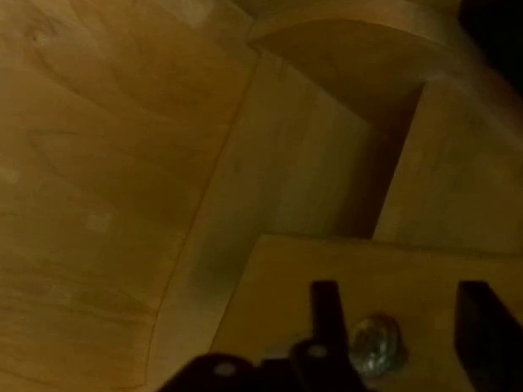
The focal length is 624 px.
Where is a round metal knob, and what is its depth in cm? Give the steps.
Pixel: (375, 346)
Edges: (366, 317), (385, 375)
Size in the image = sqrt((385 - 366)^2 + (375 - 317)^2) = 61 px
True size ≈ 1.9 cm
Distance from the camera = focal length * true size / size in the image = 624 * 1.9 / 61 = 19.4 cm
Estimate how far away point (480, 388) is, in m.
0.148
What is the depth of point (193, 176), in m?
0.393
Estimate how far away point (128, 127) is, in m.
0.366
